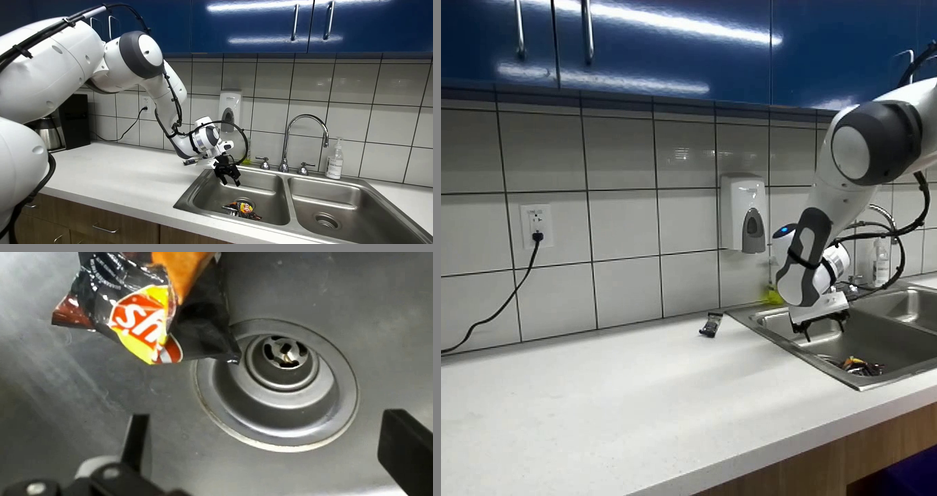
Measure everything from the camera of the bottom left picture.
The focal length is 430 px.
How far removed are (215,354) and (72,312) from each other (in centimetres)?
9.2

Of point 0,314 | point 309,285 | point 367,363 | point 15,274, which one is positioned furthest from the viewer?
point 0,314

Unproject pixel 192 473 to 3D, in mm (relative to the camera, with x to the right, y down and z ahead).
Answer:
(-22, 89, 380)

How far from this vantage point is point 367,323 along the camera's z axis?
0.253 m

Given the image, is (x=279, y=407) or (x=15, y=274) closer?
(x=15, y=274)

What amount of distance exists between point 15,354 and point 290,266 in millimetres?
225

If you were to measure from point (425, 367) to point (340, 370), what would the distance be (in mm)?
48

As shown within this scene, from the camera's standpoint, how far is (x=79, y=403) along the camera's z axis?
35.6 centimetres

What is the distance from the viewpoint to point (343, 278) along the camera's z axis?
24.0 cm

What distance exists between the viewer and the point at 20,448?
12.80 inches

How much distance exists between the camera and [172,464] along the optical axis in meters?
0.379

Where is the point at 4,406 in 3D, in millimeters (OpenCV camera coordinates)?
(-168, 25, 324)

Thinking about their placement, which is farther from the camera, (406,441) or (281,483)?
(281,483)

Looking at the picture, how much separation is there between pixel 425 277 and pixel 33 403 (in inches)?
11.58

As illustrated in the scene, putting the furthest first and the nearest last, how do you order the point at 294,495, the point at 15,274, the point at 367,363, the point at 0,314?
1. the point at 294,495
2. the point at 0,314
3. the point at 15,274
4. the point at 367,363

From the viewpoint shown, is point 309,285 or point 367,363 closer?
point 309,285

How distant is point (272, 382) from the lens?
0.340 m

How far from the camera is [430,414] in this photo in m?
0.278

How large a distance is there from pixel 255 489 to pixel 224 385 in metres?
0.101

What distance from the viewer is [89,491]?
0.110 meters

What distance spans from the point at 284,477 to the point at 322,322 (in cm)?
14.6

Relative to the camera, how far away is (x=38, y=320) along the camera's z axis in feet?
1.040

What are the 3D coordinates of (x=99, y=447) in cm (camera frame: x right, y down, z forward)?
(-10.6, 6.6, 37.6)
